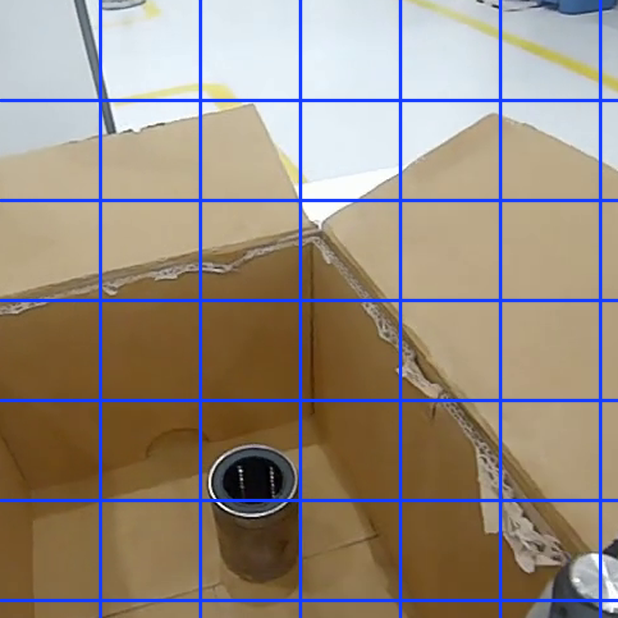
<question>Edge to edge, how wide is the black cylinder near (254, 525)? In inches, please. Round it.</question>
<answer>2 inches.</answer>
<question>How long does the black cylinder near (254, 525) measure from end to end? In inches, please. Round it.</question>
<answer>3 inches.</answer>
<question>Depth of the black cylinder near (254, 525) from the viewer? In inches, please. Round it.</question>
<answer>13 inches.</answer>
